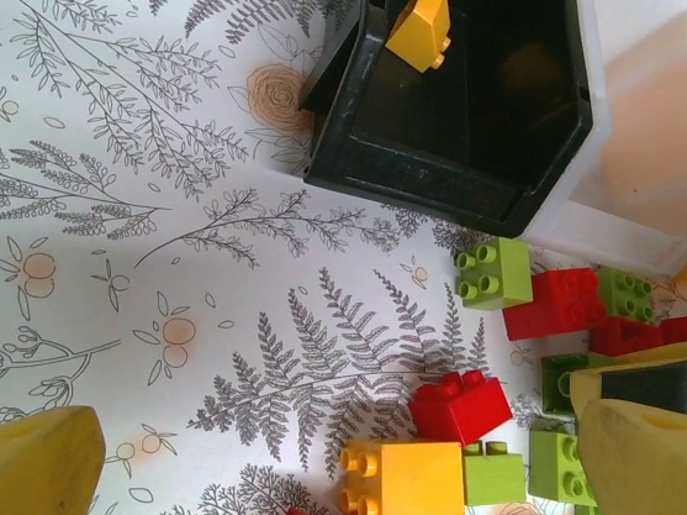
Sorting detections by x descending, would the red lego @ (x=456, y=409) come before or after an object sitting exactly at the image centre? Before.
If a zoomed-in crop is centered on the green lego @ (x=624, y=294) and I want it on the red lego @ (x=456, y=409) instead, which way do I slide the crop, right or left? Left.
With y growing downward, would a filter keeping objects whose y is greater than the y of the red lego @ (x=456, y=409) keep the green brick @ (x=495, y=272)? No.
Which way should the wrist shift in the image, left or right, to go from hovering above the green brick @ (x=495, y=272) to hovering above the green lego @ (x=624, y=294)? Right.
